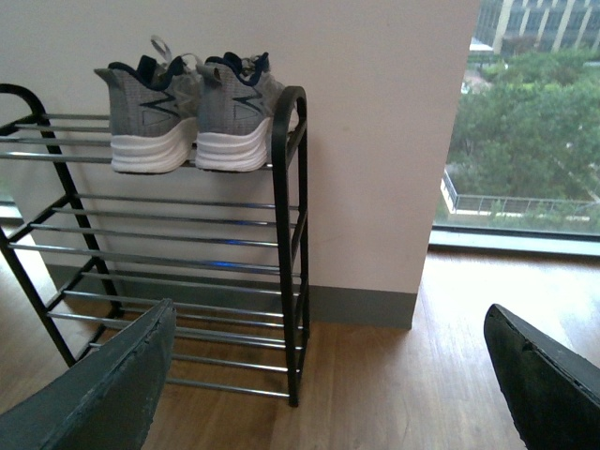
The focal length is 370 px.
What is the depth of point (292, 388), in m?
0.66
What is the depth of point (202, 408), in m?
0.71
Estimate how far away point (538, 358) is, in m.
0.08
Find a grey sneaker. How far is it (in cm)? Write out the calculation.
Position in the image: (240, 89)
Opposite edges: (238, 171), (240, 58)
Size in the image = sqrt((240 - 238)^2 + (171 - 58)^2) = 113 px
Real size: about 12.5 cm
Distance from the camera = focal length * real size / size in the image = 370 * 12.5 / 113 = 40.9 cm
